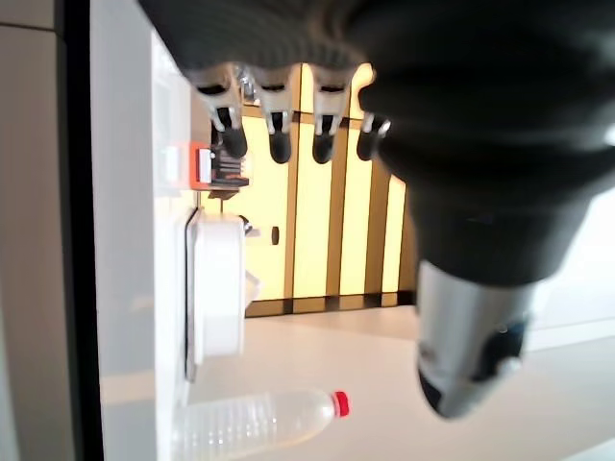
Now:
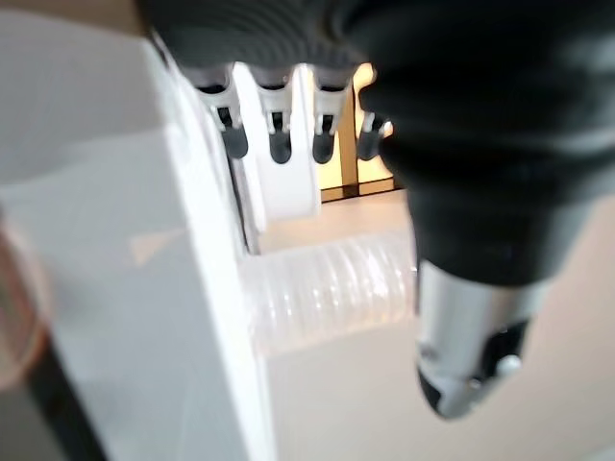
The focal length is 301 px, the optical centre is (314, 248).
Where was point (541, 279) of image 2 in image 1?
on the gripper
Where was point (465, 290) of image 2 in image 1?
on the gripper
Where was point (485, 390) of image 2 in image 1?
on the gripper
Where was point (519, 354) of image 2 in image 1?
on the gripper
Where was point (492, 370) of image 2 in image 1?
on the gripper
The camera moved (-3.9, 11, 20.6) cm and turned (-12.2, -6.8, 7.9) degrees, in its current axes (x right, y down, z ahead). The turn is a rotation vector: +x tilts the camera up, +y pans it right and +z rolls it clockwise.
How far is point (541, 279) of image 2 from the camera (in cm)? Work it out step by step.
In image 1: it moves with the camera, so can't triangulate
Depth by eye ≈ 6.1 cm
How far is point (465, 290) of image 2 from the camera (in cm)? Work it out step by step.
In image 1: it moves with the camera, so can't triangulate
Depth by eye ≈ 6.6 cm
